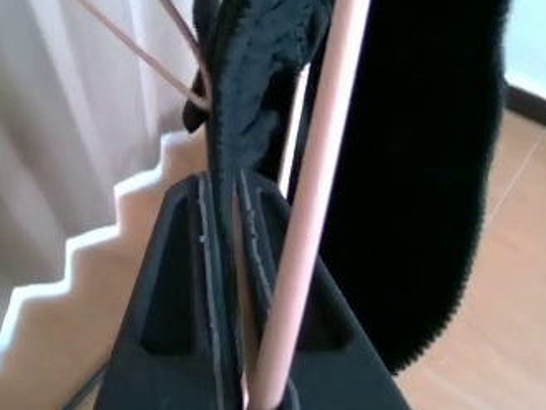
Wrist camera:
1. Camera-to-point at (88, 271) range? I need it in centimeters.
Close to 136 cm.
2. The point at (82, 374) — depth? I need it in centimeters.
The camera is 121 cm from the point at (82, 374).
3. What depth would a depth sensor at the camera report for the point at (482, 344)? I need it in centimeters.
Its depth is about 132 cm.
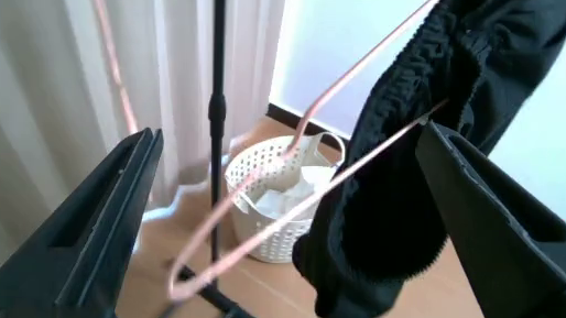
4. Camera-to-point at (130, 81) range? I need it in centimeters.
Close to 106 cm.
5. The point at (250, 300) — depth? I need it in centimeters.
The camera is 126 cm from the point at (250, 300).
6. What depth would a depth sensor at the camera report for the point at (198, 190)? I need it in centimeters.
Its depth is about 160 cm.
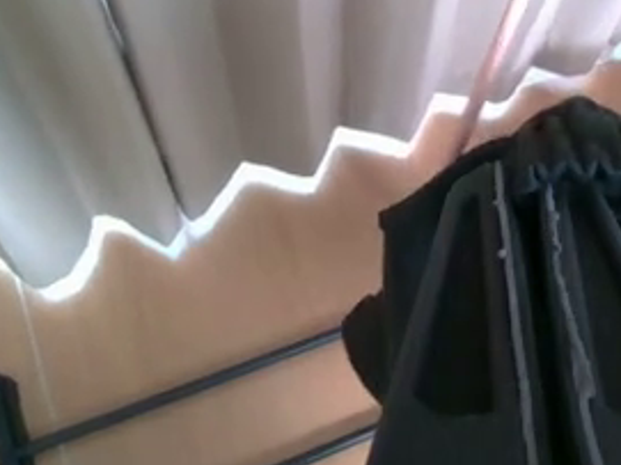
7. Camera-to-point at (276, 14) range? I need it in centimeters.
Close to 103 cm.
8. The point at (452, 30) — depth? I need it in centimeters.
The camera is 126 cm from the point at (452, 30).
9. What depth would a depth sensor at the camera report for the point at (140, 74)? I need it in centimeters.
Its depth is about 101 cm.
